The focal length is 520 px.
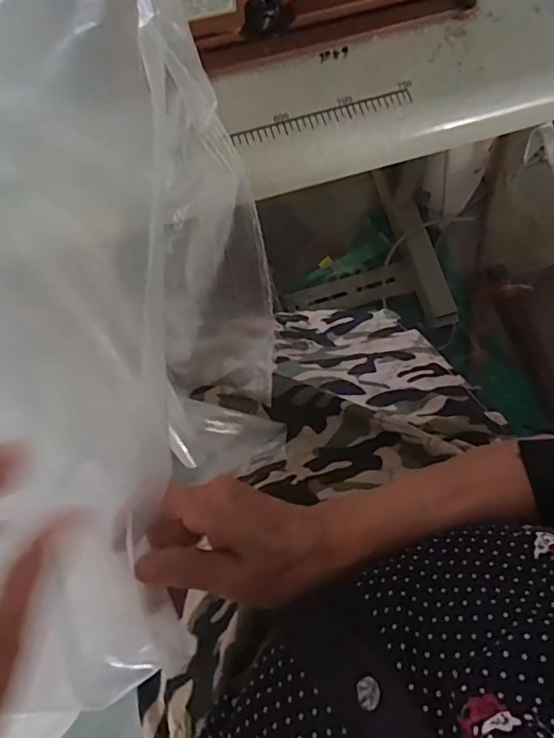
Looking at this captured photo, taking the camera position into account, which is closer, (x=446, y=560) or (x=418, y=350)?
(x=446, y=560)

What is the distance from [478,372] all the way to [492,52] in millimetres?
717

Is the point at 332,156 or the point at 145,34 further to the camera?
the point at 332,156

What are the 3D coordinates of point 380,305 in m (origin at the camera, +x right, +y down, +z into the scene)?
(0.214, -0.132, 1.052)

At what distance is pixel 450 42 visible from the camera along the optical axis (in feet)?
1.320

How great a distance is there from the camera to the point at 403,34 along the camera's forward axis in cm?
40.5

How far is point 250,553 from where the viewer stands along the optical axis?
289 millimetres

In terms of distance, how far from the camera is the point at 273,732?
244 mm

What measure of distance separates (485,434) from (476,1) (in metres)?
0.387

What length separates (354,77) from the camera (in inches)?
15.69

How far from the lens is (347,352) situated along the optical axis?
0.641m

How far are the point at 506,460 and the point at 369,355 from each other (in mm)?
310

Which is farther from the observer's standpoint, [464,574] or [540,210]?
[540,210]

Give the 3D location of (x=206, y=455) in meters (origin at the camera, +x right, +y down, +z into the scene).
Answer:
(-0.068, 0.084, 0.517)

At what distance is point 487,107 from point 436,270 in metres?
0.651

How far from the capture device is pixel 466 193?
3.488 ft

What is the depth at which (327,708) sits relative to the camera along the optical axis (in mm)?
243

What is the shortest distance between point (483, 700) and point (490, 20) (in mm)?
471

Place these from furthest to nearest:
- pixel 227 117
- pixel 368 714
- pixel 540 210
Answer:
pixel 540 210, pixel 227 117, pixel 368 714

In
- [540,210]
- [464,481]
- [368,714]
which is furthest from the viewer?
[540,210]

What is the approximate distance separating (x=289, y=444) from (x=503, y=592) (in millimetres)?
259

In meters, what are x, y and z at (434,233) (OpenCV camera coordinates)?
(0.343, -0.295, 1.108)

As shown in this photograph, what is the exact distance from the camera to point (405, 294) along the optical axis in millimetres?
1057
